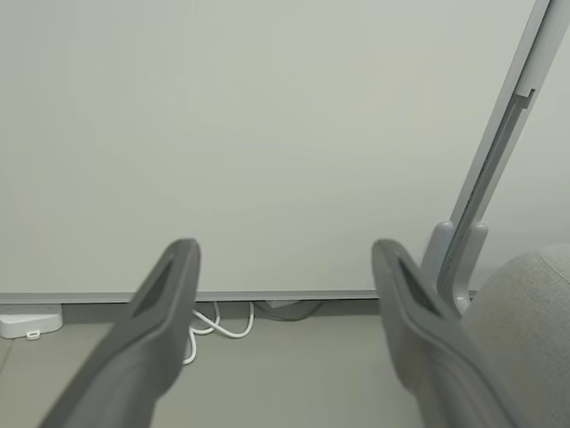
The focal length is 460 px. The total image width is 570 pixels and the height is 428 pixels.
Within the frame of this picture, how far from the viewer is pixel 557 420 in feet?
1.552

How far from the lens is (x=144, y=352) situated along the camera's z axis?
0.246ft

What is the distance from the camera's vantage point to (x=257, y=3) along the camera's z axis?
0.595 metres

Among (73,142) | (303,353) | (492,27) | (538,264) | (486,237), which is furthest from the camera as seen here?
(486,237)

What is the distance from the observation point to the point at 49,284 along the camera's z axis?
0.717 metres

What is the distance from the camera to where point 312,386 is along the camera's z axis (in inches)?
29.43

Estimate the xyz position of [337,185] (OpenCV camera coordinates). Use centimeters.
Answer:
(8.8, -4.7, 75.6)

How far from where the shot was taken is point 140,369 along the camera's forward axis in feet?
0.240

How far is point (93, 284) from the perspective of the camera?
735 mm

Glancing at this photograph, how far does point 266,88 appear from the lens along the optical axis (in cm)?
65.0

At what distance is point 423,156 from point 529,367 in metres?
0.374

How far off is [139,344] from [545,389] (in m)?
0.552

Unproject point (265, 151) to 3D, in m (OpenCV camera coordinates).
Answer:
(-0.029, -0.094, 0.695)

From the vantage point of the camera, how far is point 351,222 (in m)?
0.799

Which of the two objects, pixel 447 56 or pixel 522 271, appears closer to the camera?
pixel 522 271

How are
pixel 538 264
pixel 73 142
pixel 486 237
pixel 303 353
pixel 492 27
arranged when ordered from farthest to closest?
1. pixel 486 237
2. pixel 303 353
3. pixel 492 27
4. pixel 73 142
5. pixel 538 264

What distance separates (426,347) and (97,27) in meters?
0.608

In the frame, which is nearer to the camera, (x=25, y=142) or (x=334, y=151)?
(x=25, y=142)

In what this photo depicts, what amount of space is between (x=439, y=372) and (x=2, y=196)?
0.702 metres

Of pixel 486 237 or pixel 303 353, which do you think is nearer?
pixel 303 353

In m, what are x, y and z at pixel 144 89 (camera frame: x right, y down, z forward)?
(-0.184, -0.164, 0.613)

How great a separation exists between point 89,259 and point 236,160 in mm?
274

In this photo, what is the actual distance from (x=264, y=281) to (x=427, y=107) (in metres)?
0.401
